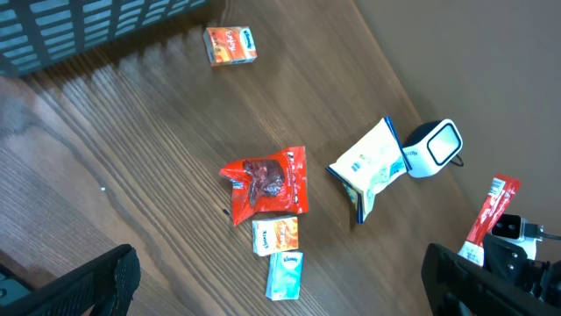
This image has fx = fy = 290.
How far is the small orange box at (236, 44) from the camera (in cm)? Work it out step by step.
Real span ≈ 7.5 cm
Endpoints: (206, 47), (253, 43)
Apparent span = √((253 − 206)² + (47 − 43)²) = 47 px
Distance = focal length × real span / apparent span = 290 × 7.5 / 47 = 46.3 cm
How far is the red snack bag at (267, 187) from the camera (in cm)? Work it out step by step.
Real span ≈ 8.4 cm
Endpoints: (262, 158), (271, 210)
Apparent span = √((271 − 262)² + (210 − 158)²) = 53 px
Distance = focal length × real span / apparent span = 290 × 8.4 / 53 = 46.0 cm
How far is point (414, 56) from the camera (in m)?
0.648
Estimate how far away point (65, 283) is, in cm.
6.7
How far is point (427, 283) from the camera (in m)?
0.092
